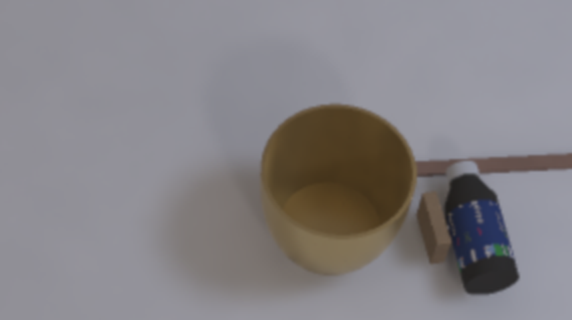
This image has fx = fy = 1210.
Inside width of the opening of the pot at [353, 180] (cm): 12.8
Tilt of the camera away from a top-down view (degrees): 31
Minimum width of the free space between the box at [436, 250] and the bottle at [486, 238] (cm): 0.6
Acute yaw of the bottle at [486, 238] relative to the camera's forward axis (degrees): 14
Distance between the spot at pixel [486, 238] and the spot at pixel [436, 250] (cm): 4.8
